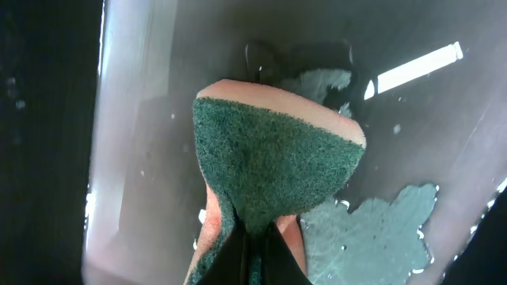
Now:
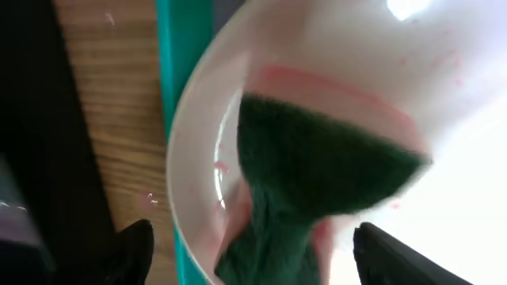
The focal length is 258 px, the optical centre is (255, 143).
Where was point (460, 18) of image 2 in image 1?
out of view
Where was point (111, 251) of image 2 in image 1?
on the gripper
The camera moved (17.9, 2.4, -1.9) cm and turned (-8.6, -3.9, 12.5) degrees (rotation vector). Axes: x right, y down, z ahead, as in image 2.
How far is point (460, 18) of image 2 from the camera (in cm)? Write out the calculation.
In image 1: out of view, so can't triangulate
Estimated depth ~ 7.9 cm
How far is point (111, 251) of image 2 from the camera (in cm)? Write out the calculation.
In image 1: it moves with the camera, so can't triangulate
Estimated depth ~ 6.9 cm
